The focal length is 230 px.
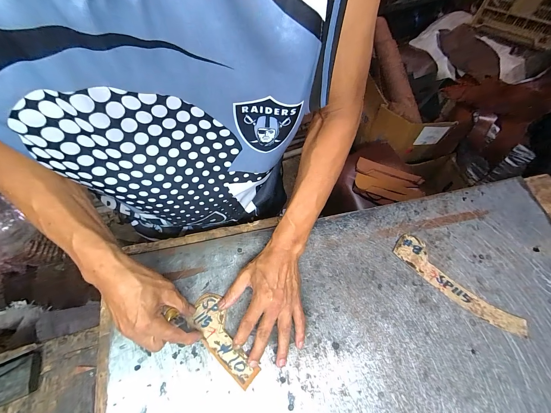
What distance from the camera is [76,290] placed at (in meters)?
1.240

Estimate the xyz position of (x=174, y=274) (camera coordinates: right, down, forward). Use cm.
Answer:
(-16.5, 11.1, 37.6)

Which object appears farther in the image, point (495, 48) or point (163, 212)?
point (495, 48)

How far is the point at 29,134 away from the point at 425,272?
51.2cm

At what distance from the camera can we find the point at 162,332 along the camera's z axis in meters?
0.290

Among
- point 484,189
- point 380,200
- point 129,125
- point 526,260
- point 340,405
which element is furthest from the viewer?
point 380,200

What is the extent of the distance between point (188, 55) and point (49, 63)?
0.086 metres

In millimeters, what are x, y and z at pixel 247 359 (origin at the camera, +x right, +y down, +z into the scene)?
(-40, 218, 328)

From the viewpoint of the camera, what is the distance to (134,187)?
254 mm

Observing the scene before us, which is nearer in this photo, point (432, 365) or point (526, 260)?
point (432, 365)

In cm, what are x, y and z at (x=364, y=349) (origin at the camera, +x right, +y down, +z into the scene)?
(13.0, 20.9, 33.7)

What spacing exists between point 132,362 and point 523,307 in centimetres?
59.1

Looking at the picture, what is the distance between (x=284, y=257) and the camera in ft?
1.146

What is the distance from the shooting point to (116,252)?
290 mm

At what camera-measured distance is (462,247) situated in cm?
40.3

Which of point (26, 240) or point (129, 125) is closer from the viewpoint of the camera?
point (129, 125)

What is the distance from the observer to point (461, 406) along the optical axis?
0.308m

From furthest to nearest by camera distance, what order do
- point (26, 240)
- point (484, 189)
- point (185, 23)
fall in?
point (26, 240)
point (484, 189)
point (185, 23)

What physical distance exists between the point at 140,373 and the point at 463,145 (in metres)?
1.569

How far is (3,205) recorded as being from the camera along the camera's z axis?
1.124 metres

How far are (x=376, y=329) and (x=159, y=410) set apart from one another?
0.320m

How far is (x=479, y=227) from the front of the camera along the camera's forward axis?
1.363 ft

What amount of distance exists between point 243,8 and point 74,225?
29.9 centimetres
